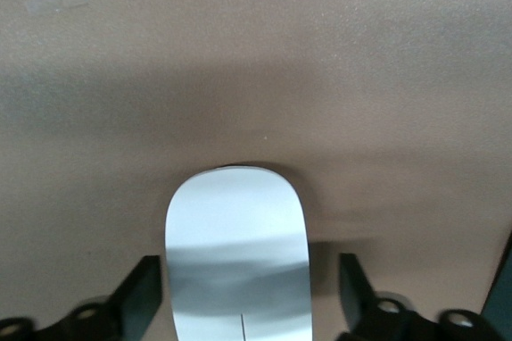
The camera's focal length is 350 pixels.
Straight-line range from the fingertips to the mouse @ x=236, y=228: 0.033 m.
